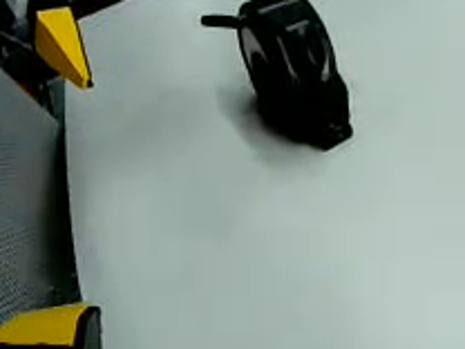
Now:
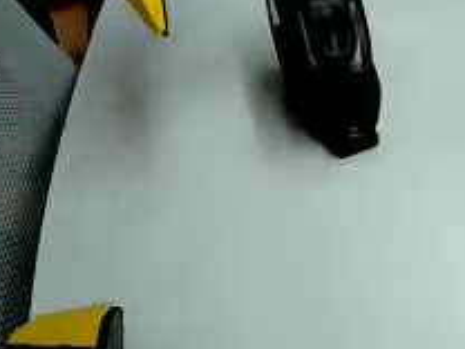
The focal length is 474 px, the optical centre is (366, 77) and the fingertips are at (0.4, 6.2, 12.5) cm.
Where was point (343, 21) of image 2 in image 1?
[315, 39]
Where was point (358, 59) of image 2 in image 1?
[326, 69]
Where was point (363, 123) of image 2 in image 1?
[338, 118]
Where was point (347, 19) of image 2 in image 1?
[317, 37]
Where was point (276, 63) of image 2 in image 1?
[246, 88]
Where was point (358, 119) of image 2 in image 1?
[334, 116]
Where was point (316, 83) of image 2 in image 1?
[290, 95]
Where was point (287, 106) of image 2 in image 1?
[264, 119]
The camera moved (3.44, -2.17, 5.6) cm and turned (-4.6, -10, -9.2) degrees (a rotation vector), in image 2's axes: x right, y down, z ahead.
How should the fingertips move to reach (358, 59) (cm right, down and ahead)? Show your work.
In image 1: (326, 69)
Lens distortion: small
Corrected for the turn = (326, 69) rotated by (4.6, 10, 9.2) degrees = (414, 31)
Parallax in x = 414 - 358 = 56 px
Pixels from centre = 414 - 366 = 48 px
Depth = (focal length * move right - pixels from centre * move ahead) / parallax = (474 * 3.44 - 48 * 5.6) / 56 = (1630.56 - 268.8) / 56 = 1361.76 / 56 = 24.3 cm
Right of the camera = (x - centre x) * depth / focal length = (358 - 366) * 24.3 / 474 = -0.4 cm
Down from the camera = (y - centre y) * depth / focal length = (59 - 77) * 24.3 / 474 = -0.9 cm
Offset = (right, down, depth) - fingertips = (-0.4, -0.9, 24.3) - (0.4, 6.2, 12.5) = (-0.8, -7.1, 11.8) cm
Between the fingers? no
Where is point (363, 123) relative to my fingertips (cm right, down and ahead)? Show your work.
In image 1: (338, 118)
Lens distortion: small
Corrected for the turn = (338, 118) rotated by (4.6, 10, 9.2) degrees = (417, 82)
Parallax in x = 417 - 363 = 54 px
Pixels from centre = 417 - 366 = 51 px
Depth = (focal length * move right - pixels from centre * move ahead) / parallax = (474 * 3.44 - 51 * 5.6) / 54 = (1630.56 - 285.6) / 54 = 1344.96 / 54 = 24.9 cm
Right of the camera = (x - centre x) * depth / focal length = (363 - 366) * 24.9 / 474 = -0.2 cm
Down from the camera = (y - centre y) * depth / focal length = (123 - 77) * 24.9 / 474 = 2.4 cm
Offset = (right, down, depth) - fingertips = (-0.2, 2.4, 24.9) - (0.4, 6.2, 12.5) = (-0.6, -3.8, 12.4) cm
Between the fingers? no
